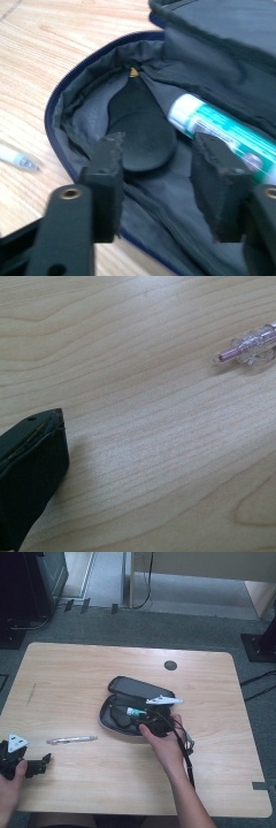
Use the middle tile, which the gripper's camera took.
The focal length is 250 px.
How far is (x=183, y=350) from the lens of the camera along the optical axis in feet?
0.381

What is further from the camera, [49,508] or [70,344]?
[70,344]

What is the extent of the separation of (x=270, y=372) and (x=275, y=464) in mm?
42

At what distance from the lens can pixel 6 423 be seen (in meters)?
0.110

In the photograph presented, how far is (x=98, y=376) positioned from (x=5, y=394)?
0.135ft

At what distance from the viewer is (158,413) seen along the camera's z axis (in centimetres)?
10.4

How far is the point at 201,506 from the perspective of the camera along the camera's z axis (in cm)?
8.7

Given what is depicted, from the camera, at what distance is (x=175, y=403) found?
0.345 ft

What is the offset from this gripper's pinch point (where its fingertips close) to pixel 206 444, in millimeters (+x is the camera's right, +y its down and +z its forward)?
(5, 5, -15)

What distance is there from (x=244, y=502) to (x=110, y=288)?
12.4 cm

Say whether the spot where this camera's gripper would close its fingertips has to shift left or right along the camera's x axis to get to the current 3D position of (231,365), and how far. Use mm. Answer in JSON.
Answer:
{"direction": "right", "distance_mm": 21}

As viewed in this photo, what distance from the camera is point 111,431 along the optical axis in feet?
0.338

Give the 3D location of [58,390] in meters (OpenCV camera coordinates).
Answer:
(-0.035, -0.010, 0.114)

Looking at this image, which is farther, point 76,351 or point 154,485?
point 76,351

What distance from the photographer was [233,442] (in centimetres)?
9.6

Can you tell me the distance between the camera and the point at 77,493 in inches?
3.72

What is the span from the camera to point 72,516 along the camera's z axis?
91 millimetres

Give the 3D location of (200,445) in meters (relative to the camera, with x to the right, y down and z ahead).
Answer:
(0.025, 0.012, 0.097)

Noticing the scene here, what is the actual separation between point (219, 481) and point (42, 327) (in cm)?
11.1

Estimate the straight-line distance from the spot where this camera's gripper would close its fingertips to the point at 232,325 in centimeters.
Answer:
5.8

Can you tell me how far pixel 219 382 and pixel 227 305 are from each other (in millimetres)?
47

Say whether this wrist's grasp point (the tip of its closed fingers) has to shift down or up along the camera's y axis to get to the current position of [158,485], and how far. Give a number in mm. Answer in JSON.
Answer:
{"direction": "down", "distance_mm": 19}

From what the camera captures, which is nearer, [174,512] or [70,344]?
[174,512]

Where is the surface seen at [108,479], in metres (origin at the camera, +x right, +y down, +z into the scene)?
(-0.011, 0.025, 0.095)

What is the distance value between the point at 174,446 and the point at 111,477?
26mm
